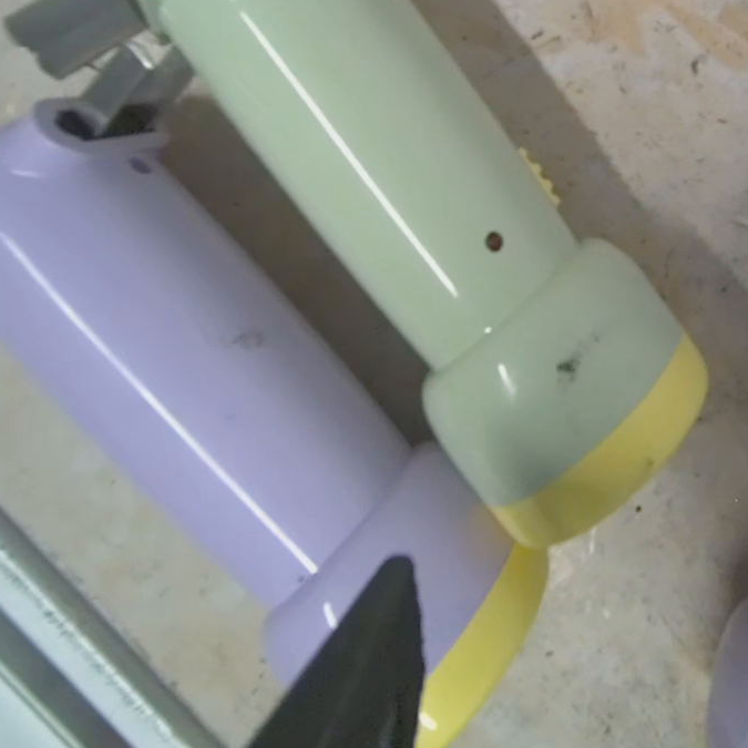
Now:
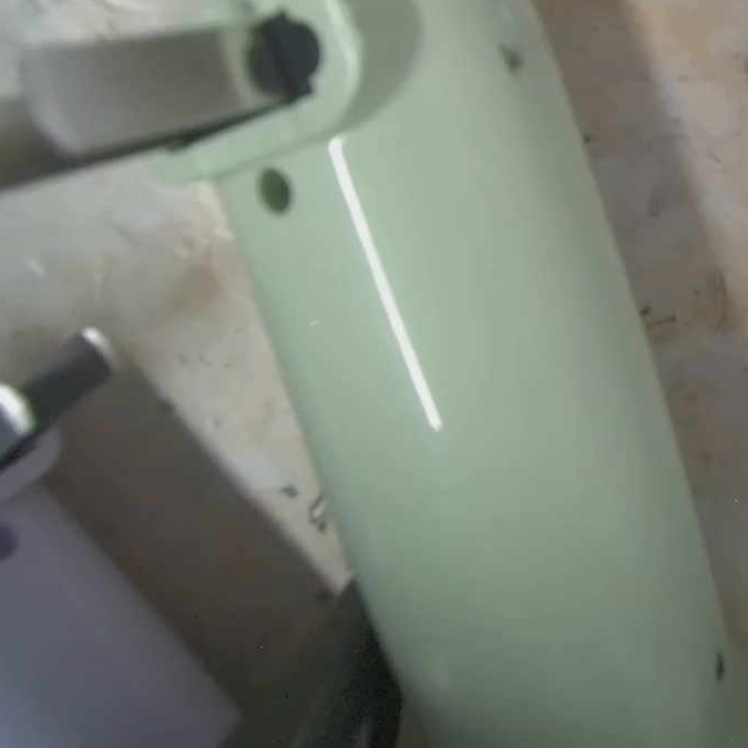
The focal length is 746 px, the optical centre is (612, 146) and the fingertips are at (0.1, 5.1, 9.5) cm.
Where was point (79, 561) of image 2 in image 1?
[186, 194]
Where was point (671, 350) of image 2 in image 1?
[561, 59]
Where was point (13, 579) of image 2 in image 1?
[150, 187]
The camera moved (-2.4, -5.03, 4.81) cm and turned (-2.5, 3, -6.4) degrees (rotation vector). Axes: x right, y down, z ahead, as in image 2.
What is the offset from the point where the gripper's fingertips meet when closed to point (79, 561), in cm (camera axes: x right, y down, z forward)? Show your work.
Match in image 1: (186, 194)
Lens distortion: small
With the camera's turn undone = (186, 194) rotated by (2.5, -3, 6.4) degrees = (132, 111)
Disparity in y = 111 - 561 = -450 px
Pixels from centre = 111 - 146 = -35 px
Depth = (focal length × move down - pixels from centre × move ahead) / disparity = (746 × (-5.03) - (-35) × 4.81) / (-450) = (-3752.38 - (-168.35)) / (-450) = -3584.03 / (-450) = 8.0 cm
Right of the camera ≈ -5.7 cm
Down from the camera ≈ 4.1 cm
From the fingertips = (right, down, depth) - fingertips = (-5.7, 4.1, 8.0) - (0.1, 5.1, 9.5) = (-5.8, -1.0, -1.5) cm
Between the fingers? no
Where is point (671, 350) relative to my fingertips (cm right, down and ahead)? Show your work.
Match in image 1: (561, 59)
Lens distortion: small
With the camera's turn undone = (561, 59) rotated by (2.5, -3, 6.4) degrees = (533, 18)
Disparity in y = 18 - 350 = -332 px
Pixels from centre = 18 - 146 = -128 px
Depth = (focal length × move down - pixels from centre × move ahead) / disparity = (746 × (-5.03) - (-128) × 4.81) / (-332) = (-3752.38 - (-615.68)) / (-332) = -3136.7 / (-332) = 9.4 cm
Right of the camera ≈ 0.7 cm
Down from the camera ≈ 2.4 cm
From the fingertips = (right, down, depth) - fingertips = (0.7, 2.4, 9.4) - (0.1, 5.1, 9.5) = (0.6, -2.7, -0.1) cm
Between the fingers? no
